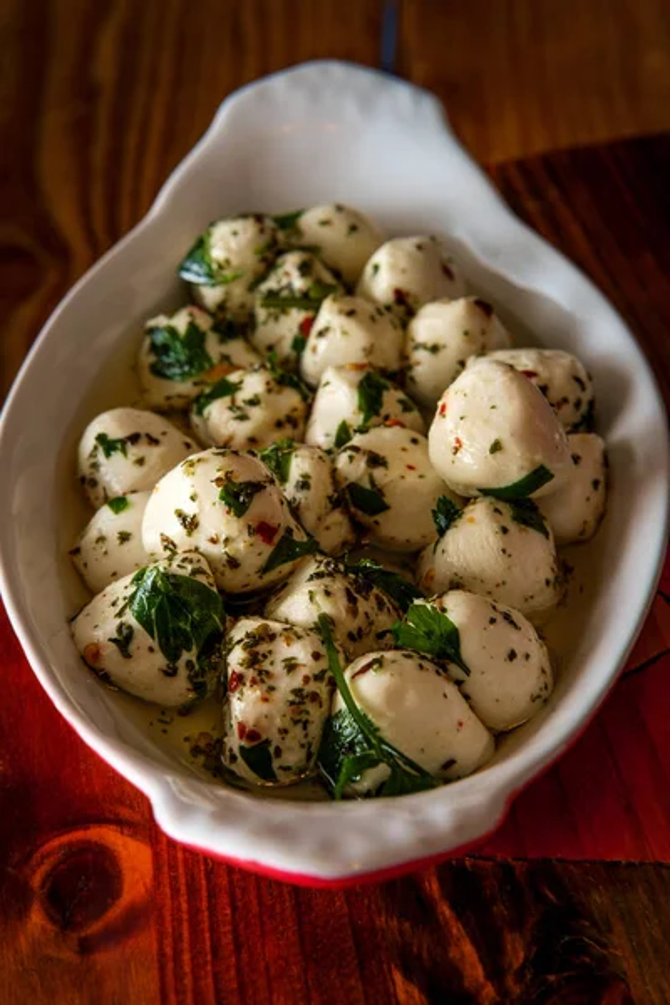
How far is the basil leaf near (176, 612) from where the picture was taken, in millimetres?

330 millimetres

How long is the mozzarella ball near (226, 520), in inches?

1 inch

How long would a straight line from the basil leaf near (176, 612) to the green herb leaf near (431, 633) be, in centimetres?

5 centimetres

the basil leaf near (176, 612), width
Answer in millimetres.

13 millimetres

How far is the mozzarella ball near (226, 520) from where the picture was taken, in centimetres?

34 centimetres

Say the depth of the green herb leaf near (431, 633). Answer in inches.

13 inches

